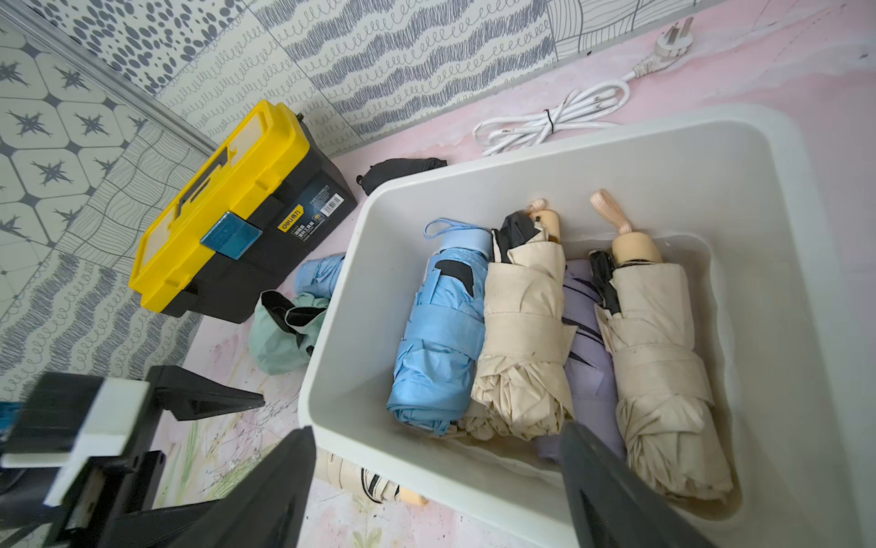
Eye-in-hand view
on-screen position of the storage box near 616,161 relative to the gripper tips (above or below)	above
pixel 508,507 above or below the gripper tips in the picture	below
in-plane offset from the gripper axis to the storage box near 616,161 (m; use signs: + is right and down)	(+0.118, -0.056)
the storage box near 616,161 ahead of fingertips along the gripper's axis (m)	0.149
